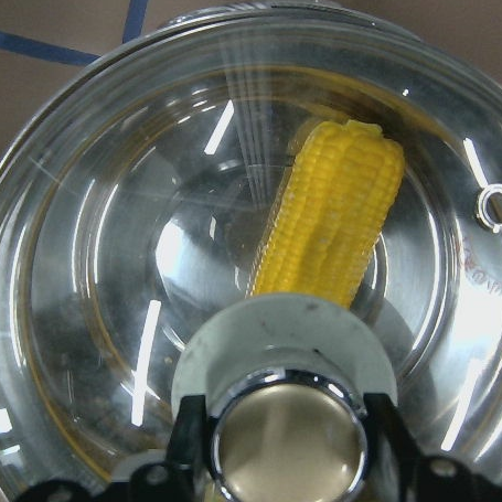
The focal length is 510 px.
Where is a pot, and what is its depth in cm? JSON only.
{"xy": [119, 220], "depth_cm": 25.8}
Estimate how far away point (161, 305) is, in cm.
28.7
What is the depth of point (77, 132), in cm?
19.2
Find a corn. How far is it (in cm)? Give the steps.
Pixel: (338, 195)
Endpoints: (279, 196), (378, 236)
Size in the image = sqrt((378 - 279)**2 + (236 - 196)**2) = 107 px
Actual size ~ 5.0 cm
Distance = focal length * actual size / size in the image = 510 * 5.0 / 107 = 23.8 cm
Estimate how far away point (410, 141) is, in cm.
21.6
